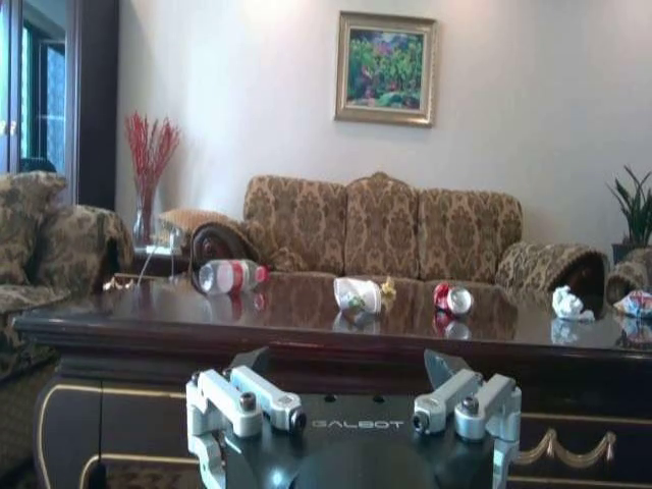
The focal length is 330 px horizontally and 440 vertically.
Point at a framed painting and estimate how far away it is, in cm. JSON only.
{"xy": [385, 51], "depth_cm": 271.3}
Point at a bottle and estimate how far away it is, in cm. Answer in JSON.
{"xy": [220, 275], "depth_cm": 84.0}
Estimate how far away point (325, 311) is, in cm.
72.0
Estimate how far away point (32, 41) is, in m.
2.340
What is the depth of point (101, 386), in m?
0.607
